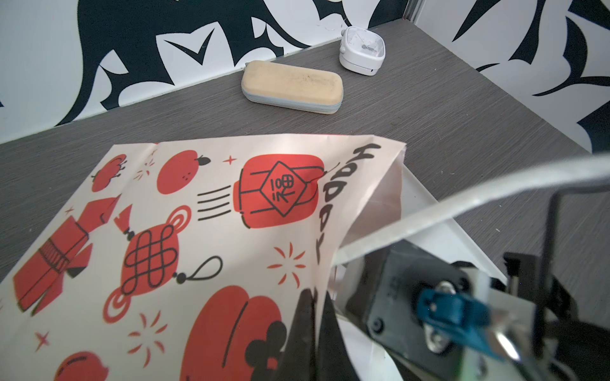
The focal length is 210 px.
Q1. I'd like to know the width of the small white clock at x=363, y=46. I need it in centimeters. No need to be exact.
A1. My estimate is 9 centimeters.

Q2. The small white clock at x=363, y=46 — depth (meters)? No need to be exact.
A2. Its depth is about 0.44 meters.

